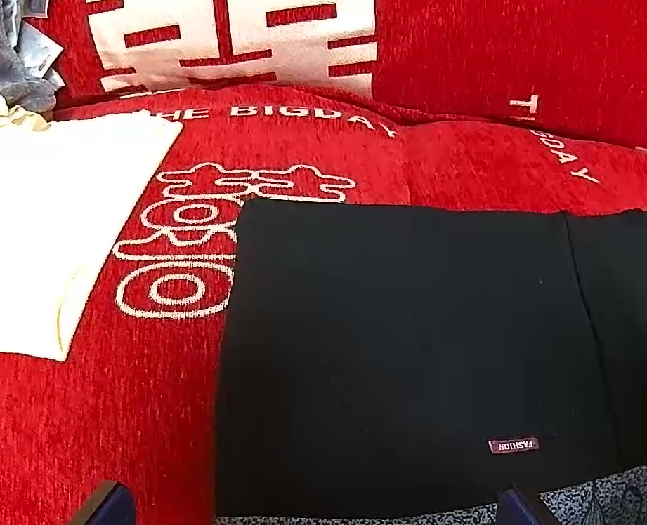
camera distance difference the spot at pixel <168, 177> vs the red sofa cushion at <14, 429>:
14.9 cm
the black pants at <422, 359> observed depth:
18.6 cm
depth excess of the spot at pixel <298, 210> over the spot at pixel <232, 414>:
6.4 cm
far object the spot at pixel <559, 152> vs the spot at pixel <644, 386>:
the spot at pixel <559, 152>
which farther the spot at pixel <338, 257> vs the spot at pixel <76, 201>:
the spot at pixel <76, 201>
